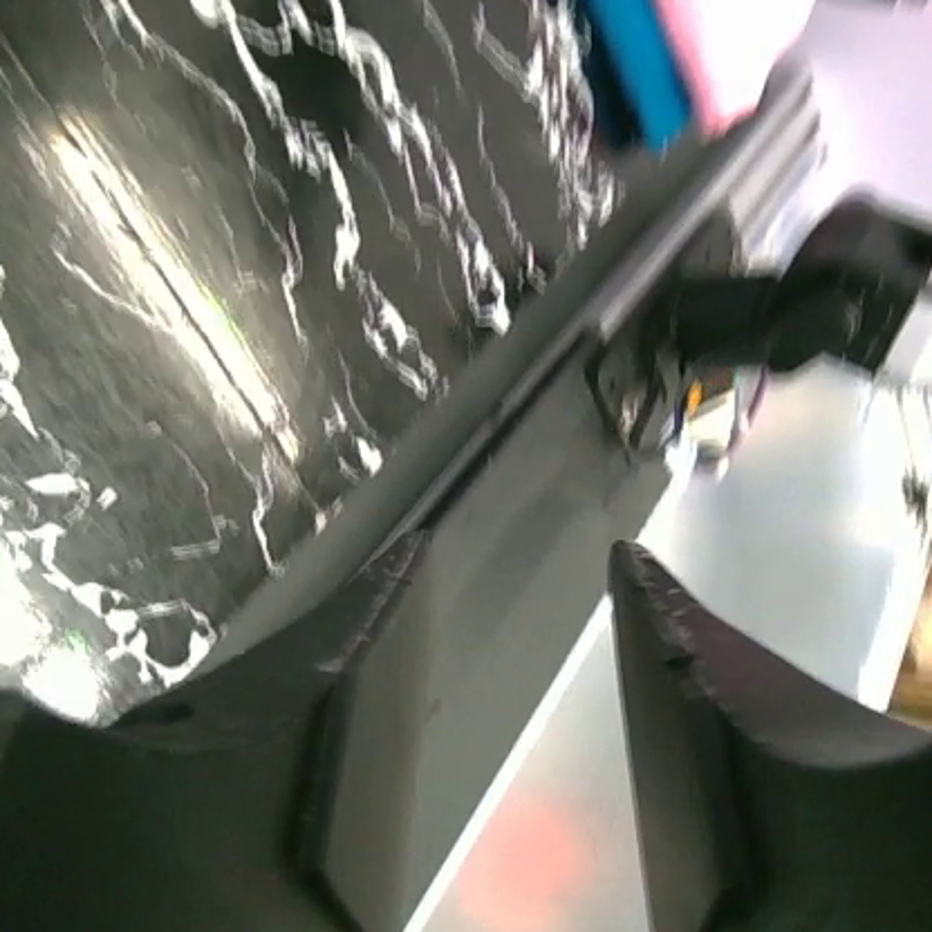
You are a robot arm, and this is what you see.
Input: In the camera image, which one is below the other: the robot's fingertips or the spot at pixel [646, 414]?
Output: In the camera image, the robot's fingertips are below the spot at pixel [646, 414].
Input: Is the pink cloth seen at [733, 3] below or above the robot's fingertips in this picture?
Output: In the picture, the pink cloth seen at [733, 3] is above the robot's fingertips.
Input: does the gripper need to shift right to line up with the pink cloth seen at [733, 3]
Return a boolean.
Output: True
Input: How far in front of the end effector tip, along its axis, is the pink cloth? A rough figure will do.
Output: Something like 42 centimetres.
